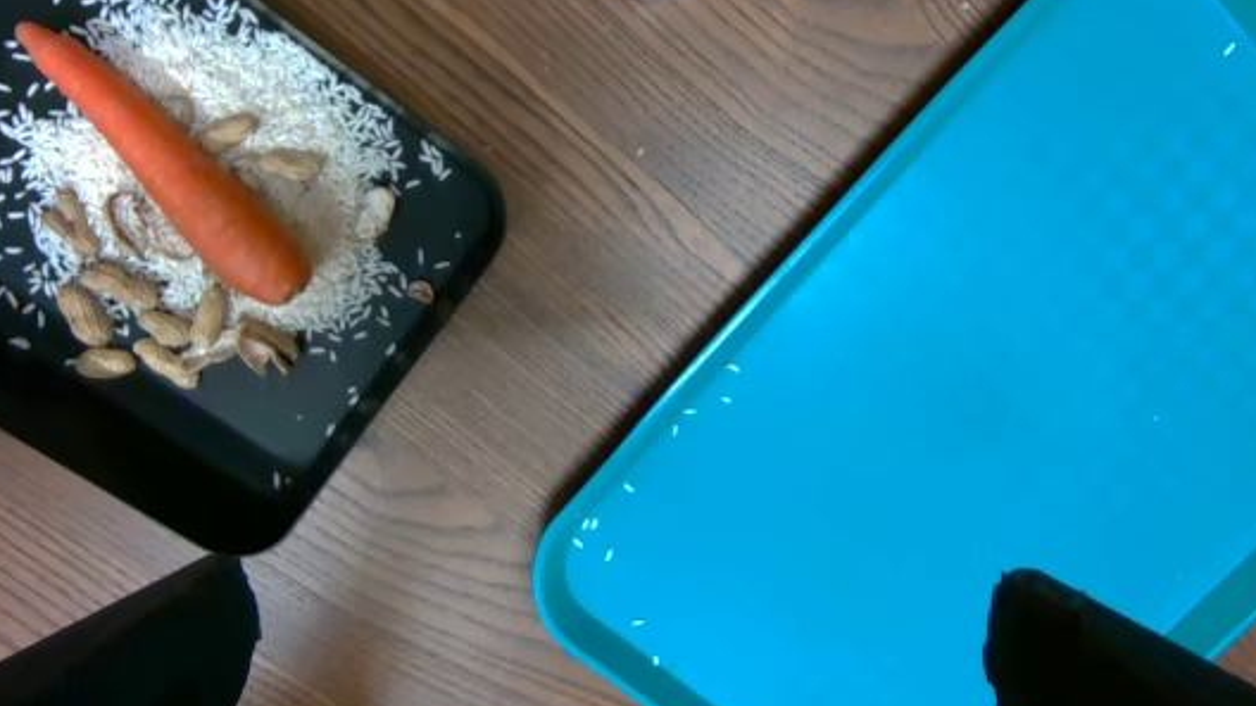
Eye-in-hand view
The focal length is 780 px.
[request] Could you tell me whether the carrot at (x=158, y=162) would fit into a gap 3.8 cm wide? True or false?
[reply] True
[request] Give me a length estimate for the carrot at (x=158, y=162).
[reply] ~13.2 cm
